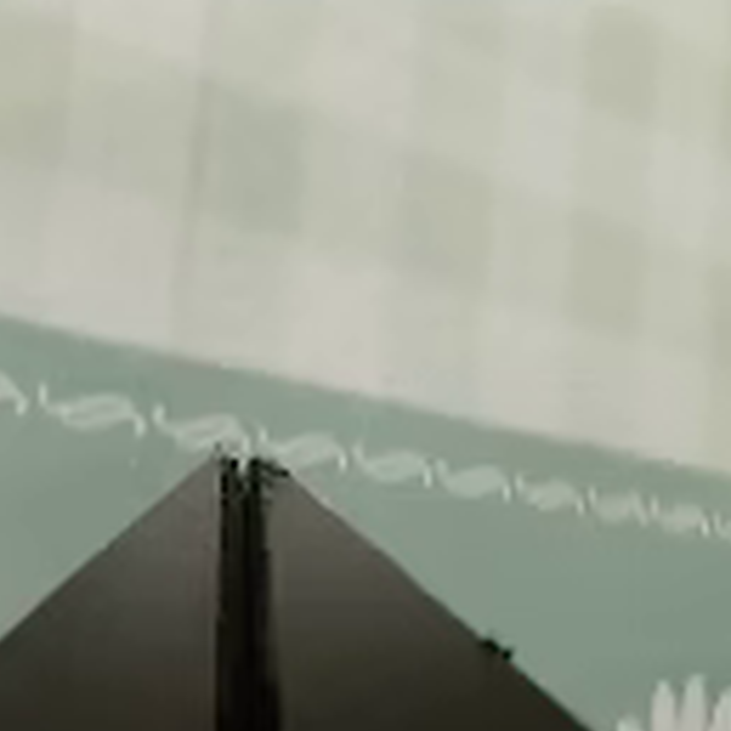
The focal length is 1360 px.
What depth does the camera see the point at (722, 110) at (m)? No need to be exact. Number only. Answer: 0.53
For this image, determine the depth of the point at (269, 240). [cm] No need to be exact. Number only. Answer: 38
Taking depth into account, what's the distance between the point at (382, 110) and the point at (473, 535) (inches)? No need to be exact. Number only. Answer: 5
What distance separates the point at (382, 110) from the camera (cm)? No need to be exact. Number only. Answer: 41
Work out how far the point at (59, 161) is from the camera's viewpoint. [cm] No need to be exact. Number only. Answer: 34
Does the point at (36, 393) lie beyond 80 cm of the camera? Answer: No.
